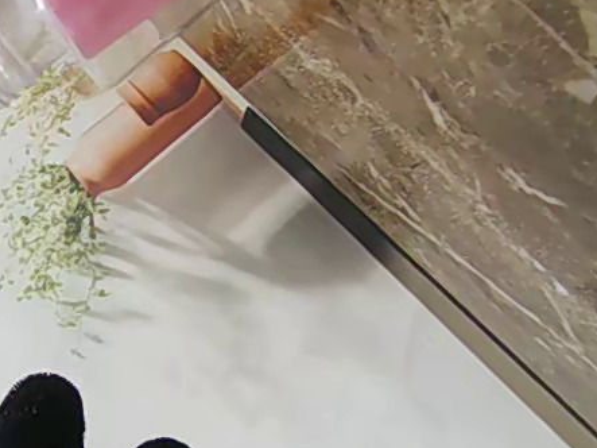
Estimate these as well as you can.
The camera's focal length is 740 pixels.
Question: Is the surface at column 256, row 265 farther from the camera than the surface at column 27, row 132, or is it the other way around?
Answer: The surface at column 27, row 132.

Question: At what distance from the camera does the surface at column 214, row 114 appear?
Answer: 70.8 cm.

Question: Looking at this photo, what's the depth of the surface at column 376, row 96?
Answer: 36.4 cm.

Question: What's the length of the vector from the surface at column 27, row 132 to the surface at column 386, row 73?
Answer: 52.5 cm.

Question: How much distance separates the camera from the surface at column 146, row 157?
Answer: 70.5 cm.

